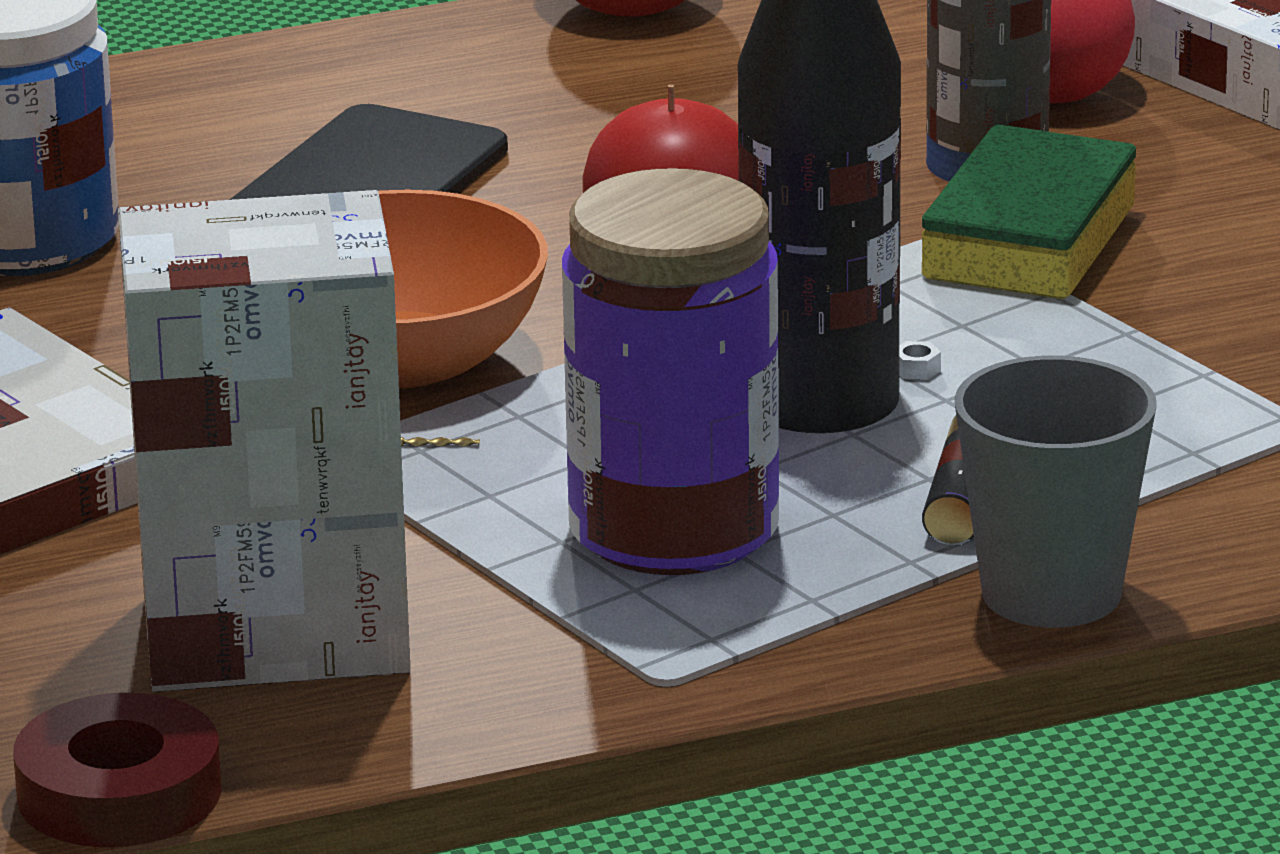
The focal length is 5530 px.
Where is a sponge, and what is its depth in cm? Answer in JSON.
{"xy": [1028, 211], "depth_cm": 217.1}
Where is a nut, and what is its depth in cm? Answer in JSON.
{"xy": [919, 360], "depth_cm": 210.1}
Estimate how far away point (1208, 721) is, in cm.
363.2
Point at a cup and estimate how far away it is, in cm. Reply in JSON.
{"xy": [1053, 483], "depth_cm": 190.5}
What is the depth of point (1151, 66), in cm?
235.4
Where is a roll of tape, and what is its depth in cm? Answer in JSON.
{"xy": [92, 780], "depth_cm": 182.4}
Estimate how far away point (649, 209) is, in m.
1.941
